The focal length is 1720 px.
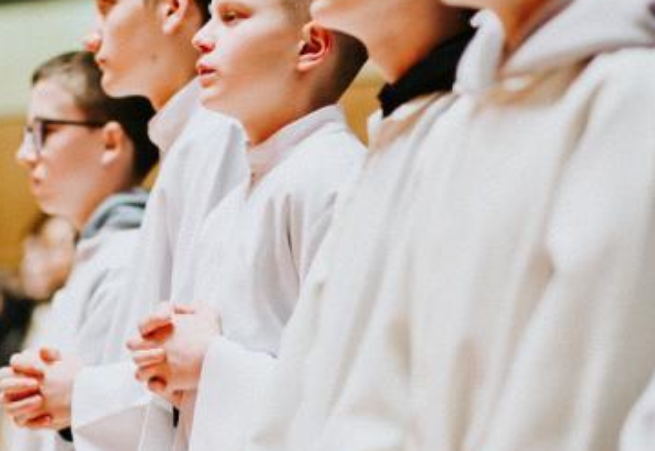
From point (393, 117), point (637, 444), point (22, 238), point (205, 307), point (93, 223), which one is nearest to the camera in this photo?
point (637, 444)

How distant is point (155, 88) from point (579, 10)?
1578 millimetres

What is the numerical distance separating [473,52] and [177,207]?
1.24m

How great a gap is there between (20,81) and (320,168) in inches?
229

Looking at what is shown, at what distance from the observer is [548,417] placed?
5.92ft

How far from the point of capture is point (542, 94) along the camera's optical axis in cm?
198

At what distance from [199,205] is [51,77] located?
781 mm

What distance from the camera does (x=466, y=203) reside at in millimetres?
1991

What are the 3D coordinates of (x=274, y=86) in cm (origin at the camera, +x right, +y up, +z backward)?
(-9, 23, -292)

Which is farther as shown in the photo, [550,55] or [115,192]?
[115,192]

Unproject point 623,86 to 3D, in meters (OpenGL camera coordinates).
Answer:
(0.32, 0.15, -1.87)

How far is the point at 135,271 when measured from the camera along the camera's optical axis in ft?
10.8

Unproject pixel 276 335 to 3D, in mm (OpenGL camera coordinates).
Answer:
(-82, -175, -2753)

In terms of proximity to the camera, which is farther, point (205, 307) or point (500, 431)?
point (205, 307)

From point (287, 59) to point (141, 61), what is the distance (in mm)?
504

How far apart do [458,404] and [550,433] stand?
0.15 meters

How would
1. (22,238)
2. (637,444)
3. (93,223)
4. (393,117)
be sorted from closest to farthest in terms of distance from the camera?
(637,444) < (393,117) < (93,223) < (22,238)

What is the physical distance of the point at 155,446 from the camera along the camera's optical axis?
293cm

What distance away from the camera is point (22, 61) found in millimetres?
8325

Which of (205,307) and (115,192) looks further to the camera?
(115,192)

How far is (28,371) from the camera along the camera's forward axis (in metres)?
3.20

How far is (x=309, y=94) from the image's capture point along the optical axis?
294cm

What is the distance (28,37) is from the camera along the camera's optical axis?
8.25m
